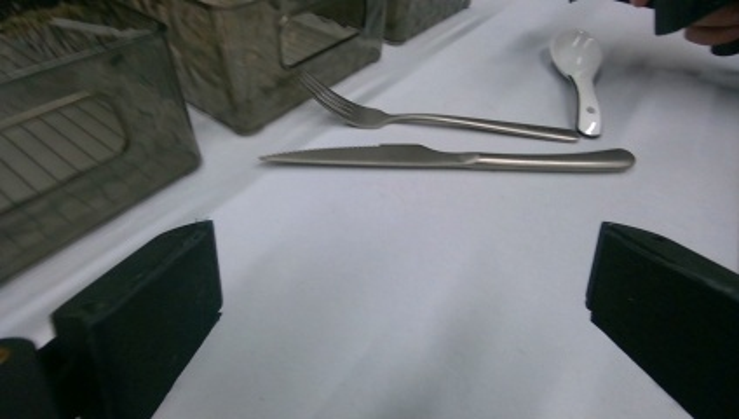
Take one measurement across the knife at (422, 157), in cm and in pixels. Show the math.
Actual size ≈ 22.5 cm
Opposite edges: (274, 155), (633, 161)
Size in the image = √((633 - 274)² + (161 - 155)²) = 359 px
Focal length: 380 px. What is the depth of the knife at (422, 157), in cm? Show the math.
Distance from the camera = focal length · actual size / size in the image = 380 · 22.5 / 359 = 23.8 cm
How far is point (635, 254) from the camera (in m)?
0.071
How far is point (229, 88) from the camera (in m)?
0.215
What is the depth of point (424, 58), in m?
0.325
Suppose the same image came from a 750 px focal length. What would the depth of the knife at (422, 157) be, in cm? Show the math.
Distance from the camera = focal length · actual size / size in the image = 750 · 22.5 / 359 = 47.0 cm
